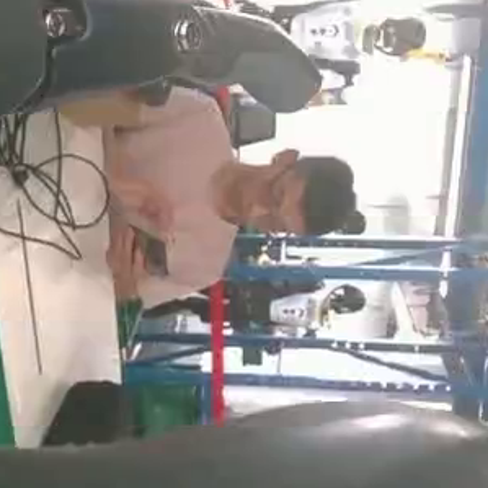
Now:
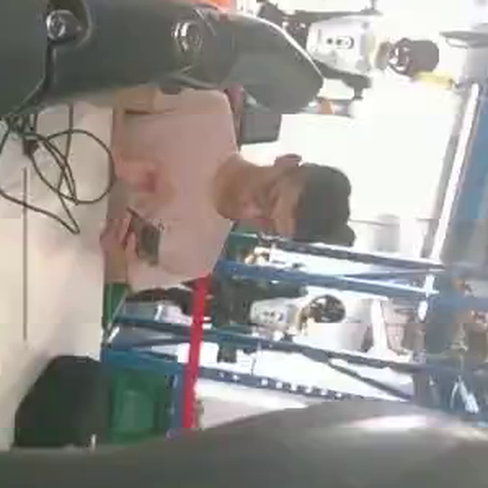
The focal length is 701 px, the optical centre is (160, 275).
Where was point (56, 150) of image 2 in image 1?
[47, 178]
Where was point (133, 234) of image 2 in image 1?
[138, 250]
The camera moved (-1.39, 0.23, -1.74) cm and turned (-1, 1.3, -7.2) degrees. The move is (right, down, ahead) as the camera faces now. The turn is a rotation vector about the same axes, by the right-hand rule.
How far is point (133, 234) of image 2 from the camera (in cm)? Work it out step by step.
Match in image 1: (138, 250)
Lens distortion: small
With the camera's turn undone = (138, 250) rotated by (1, -1.3, 7.2) degrees = (126, 234)
Shift in x = 126 − 133 = -7 px, too small to triangulate
Estimated depth ≈ 145.5 cm
